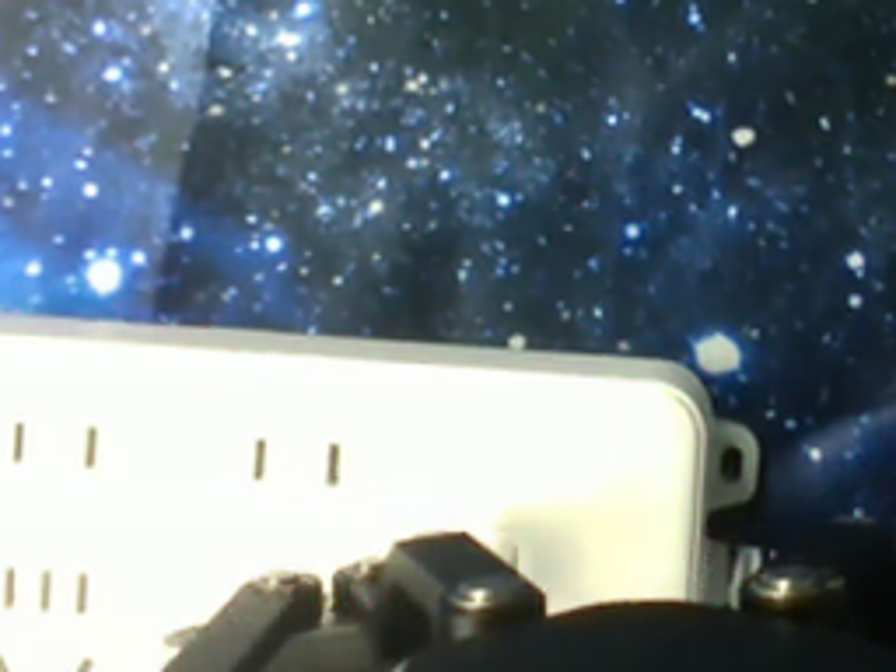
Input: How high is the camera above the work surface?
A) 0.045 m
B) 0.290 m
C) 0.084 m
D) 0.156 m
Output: B)
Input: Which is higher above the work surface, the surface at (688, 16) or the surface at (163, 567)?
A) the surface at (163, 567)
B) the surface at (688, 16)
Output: A)
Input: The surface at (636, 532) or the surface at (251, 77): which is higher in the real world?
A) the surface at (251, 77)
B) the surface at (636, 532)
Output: B)
